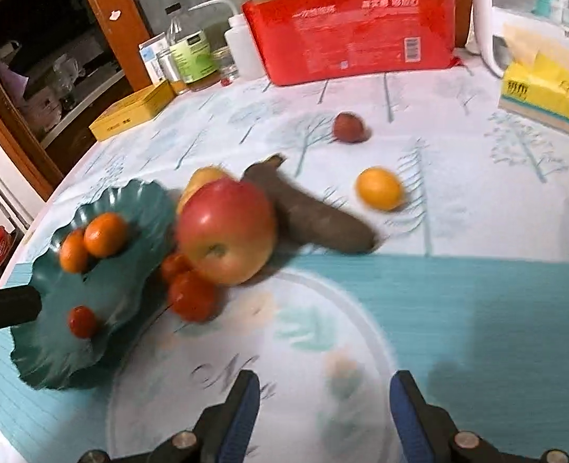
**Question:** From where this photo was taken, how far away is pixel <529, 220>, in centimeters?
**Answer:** 19.1

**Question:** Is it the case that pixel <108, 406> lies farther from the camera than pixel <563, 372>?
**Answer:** yes

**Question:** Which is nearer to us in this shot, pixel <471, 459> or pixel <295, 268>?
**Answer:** pixel <471, 459>

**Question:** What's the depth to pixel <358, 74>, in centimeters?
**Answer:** 43.2

